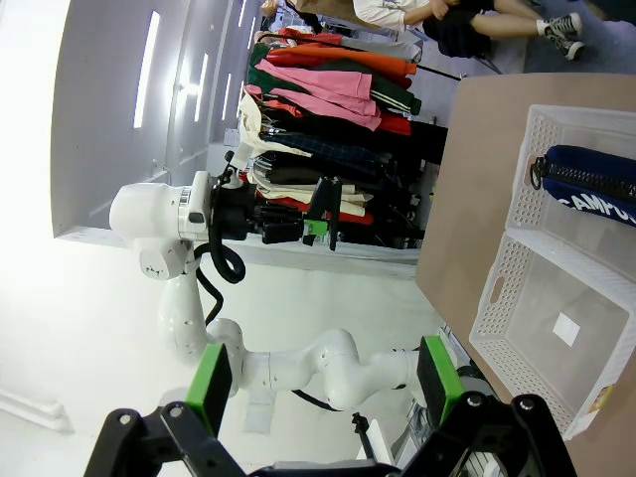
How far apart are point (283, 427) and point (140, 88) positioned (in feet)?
9.743

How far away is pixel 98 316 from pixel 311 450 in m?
1.725

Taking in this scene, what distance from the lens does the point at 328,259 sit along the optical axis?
203.9 cm

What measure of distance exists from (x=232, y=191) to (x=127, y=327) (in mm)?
1854

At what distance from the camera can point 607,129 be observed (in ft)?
1.242

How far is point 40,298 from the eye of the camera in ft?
6.038

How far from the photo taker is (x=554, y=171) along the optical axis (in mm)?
417

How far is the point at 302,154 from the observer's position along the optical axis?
1.863 metres

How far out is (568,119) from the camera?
43.7cm

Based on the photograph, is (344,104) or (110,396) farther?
(110,396)

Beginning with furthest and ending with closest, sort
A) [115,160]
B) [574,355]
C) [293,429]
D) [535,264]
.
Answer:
1. [115,160]
2. [293,429]
3. [535,264]
4. [574,355]

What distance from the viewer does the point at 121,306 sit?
189.5cm

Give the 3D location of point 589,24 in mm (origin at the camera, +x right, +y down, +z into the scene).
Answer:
(1118, -924, 988)

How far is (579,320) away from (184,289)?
0.668m

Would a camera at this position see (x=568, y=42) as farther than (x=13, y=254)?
No

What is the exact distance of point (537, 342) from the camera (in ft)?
1.669

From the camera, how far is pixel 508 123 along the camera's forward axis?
2.064ft

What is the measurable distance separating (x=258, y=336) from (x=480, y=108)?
174.5cm

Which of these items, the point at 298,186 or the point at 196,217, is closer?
the point at 196,217

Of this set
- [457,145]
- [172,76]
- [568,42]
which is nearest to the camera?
[457,145]

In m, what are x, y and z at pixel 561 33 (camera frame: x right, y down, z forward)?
(1.009, -0.894, 1.084)

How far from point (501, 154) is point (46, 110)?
85.49 inches

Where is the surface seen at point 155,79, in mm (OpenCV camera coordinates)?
(-1598, -1597, 2949)
